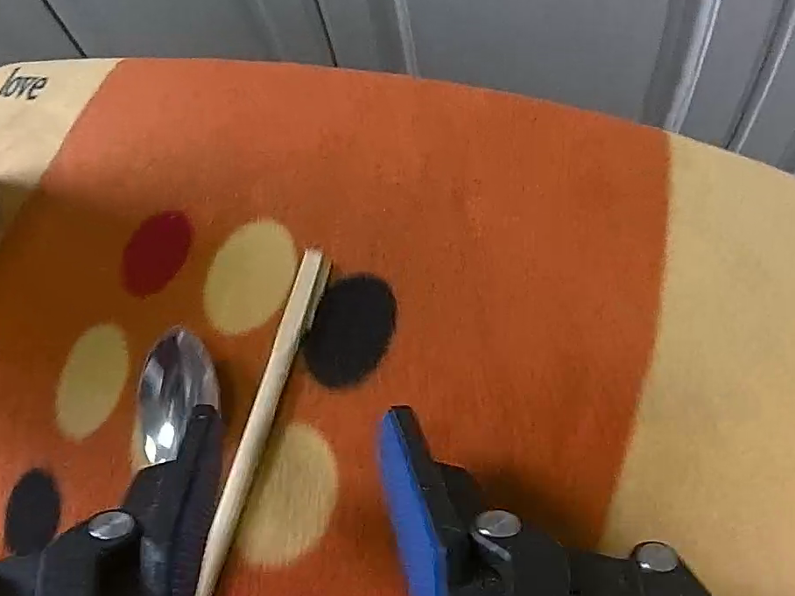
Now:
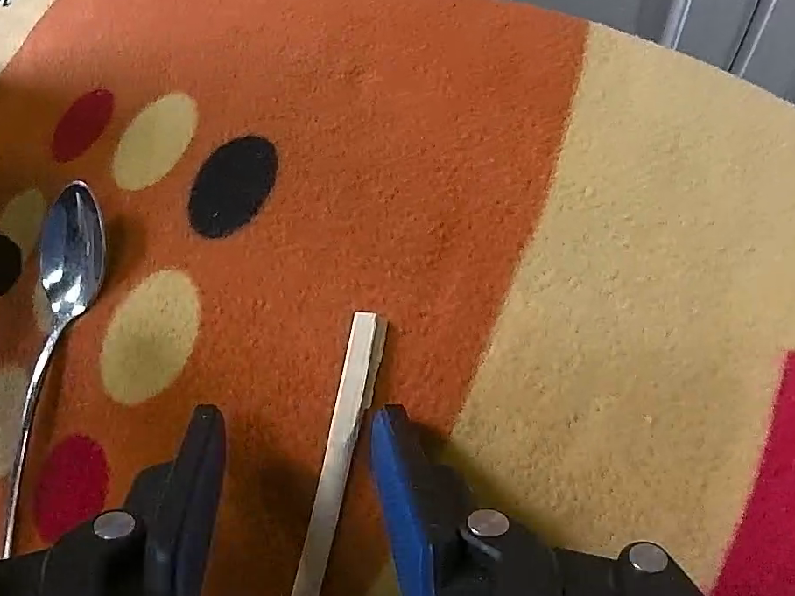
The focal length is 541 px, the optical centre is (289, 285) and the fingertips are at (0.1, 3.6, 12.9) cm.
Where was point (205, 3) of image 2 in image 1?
[275, 111]
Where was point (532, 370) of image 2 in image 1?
[660, 488]
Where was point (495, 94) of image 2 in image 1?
[597, 215]
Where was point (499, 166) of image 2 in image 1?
[612, 290]
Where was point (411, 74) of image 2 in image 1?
[513, 197]
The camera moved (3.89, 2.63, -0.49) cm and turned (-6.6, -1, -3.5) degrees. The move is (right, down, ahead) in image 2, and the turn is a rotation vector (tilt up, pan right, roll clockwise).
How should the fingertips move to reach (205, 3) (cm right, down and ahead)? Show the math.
Same point in image 1: (275, 111)
Lens distortion: too large to triangulate
Depth ≈ 20.8 cm
Right of the camera ≈ -3.6 cm
Down from the camera ≈ -12.2 cm
Offset = (right, down, depth) − fingertips = (-3.6, -12.2, 20.8) − (0.1, 3.6, 12.9) = (-3.7, -15.8, 7.9) cm
Between the fingers? no
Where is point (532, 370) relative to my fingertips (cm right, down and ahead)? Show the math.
Same point in image 1: (660, 488)
Lens distortion: too large to triangulate
Depth ≈ 12.2 cm
Right of the camera ≈ 6.0 cm
Down from the camera ≈ 2.1 cm
Offset = (right, down, depth) − fingertips = (6.0, 2.1, 12.2) − (0.1, 3.6, 12.9) = (5.9, -1.5, -0.7) cm
Between the fingers? no
